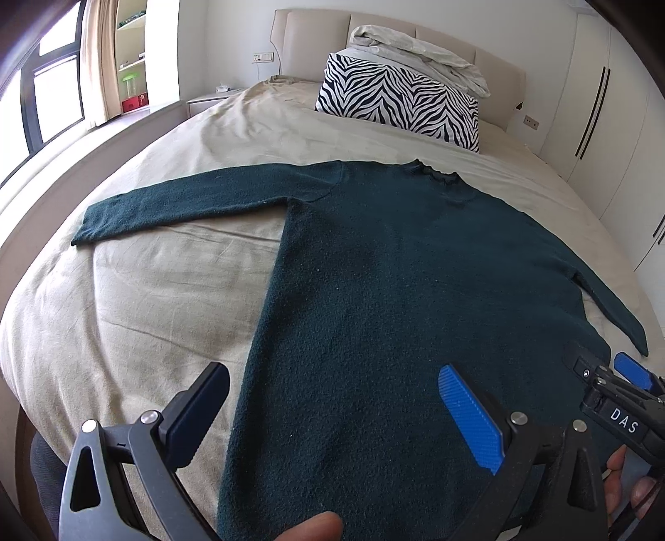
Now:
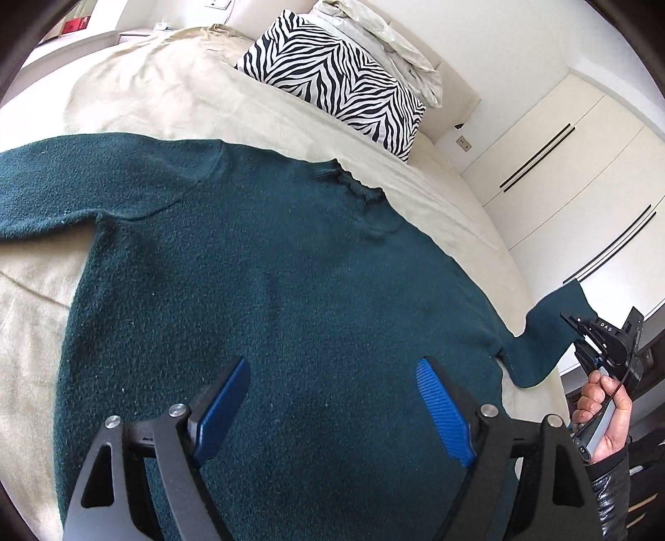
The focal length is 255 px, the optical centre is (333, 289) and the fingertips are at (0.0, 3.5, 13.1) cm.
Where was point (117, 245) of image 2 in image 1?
[304, 211]
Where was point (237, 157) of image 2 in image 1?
[353, 168]
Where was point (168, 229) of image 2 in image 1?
[328, 206]
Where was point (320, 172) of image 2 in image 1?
[409, 169]
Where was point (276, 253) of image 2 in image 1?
[395, 214]
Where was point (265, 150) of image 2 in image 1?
[369, 162]
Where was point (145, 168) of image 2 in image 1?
[301, 179]
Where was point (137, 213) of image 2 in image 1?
[308, 199]
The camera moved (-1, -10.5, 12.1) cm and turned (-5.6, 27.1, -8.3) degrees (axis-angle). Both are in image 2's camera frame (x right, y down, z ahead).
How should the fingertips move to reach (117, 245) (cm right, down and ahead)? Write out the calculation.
Match in image 1: (304, 211)
Lens distortion: too large to triangulate
Depth ≈ 12.2 cm
Right of the camera ≈ -14.3 cm
Down from the camera ≈ -2.9 cm
From the fingertips = (right, down, depth) − fingertips = (-14.3, -2.9, 12.2) − (0.0, 3.5, 13.1) = (-14.3, -6.4, -0.9) cm
Between the fingers? no
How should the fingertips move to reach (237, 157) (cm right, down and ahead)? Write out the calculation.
Match in image 1: (353, 168)
Lens distortion: too large to triangulate
Depth ≈ 23.5 cm
Right of the camera ≈ -10.4 cm
Down from the camera ≈ -14.3 cm
From the fingertips = (right, down, depth) − fingertips = (-10.4, -14.3, 23.5) − (0.0, 3.5, 13.1) = (-10.4, -17.8, 10.4) cm
Between the fingers? no
